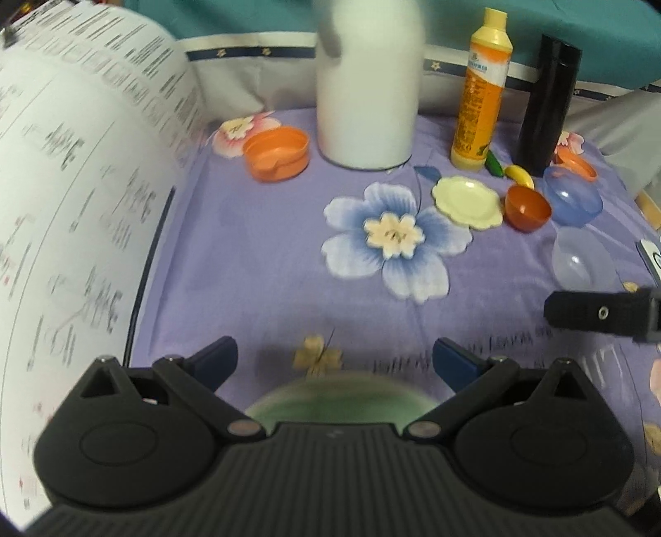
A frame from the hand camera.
Q: Depth reading at pixel <315, 163>, in centimetres?
A: Close to 41.9 cm.
Q: Determine whether pixel <116, 278> is located at a distance greater than 70 cm from the camera. True or false?
A: false
Q: So how far away from us is pixel <578, 137> in this picture, in centimetres?
A: Pixel <578, 137> sits about 46.6 cm away.
Q: How far away does pixel <359, 300> sit from the point where this was shot, in centimetres?
A: The camera is 27.9 cm from pixel <359, 300>.
Q: How far away from the viewer does pixel <354, 171> sit, in centimetres?
A: About 40.6 cm.
Q: For this image, determine the depth of pixel <381, 426>. Report lengths in centimetres.
A: 6.1 cm from the camera.
Q: Estimate the distance between the camera and pixel <577, 262>. Report lengths in centimetres.
A: It's 29.4 cm away.
